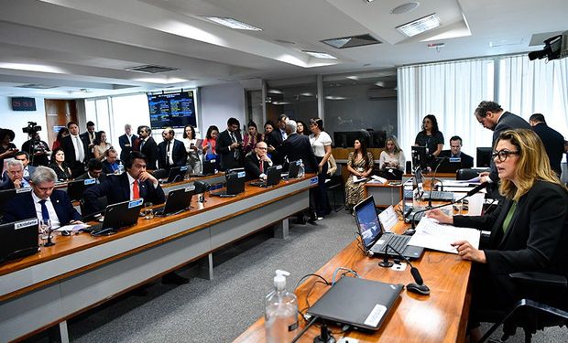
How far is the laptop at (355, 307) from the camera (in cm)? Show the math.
Opposite edges: (307, 312), (402, 286)
Physical size ≈ 34.7 cm
Apparent size = sqrt((402 - 307)^2 + (312 - 286)^2) = 98 px
Focal length ≈ 380 px
Distance from the camera = focal length * physical size / apparent size = 380 * 34.7 / 98 = 134.6 cm
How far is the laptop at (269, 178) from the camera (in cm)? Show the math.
Opposite edges: (257, 186), (280, 166)
Physical size ≈ 35.6 cm
Apparent size = sqrt((280 - 257)^2 + (186 - 166)^2) = 30 px
Distance from the camera = focal length * physical size / apparent size = 380 * 35.6 / 30 = 450.9 cm
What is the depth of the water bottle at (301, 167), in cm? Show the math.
Opposite edges: (301, 159), (301, 177)
Physical size ≈ 24.3 cm
Apparent size = 177 - 159 = 18 px
Distance from the camera = focal length * physical size / apparent size = 380 * 24.3 / 18 = 513.0 cm
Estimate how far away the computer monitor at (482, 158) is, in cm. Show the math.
Opposite edges: (484, 146), (484, 167)
Physical size ≈ 27.5 cm
Apparent size = 167 - 146 = 21 px
Distance from the camera = focal length * physical size / apparent size = 380 * 27.5 / 21 = 497.6 cm
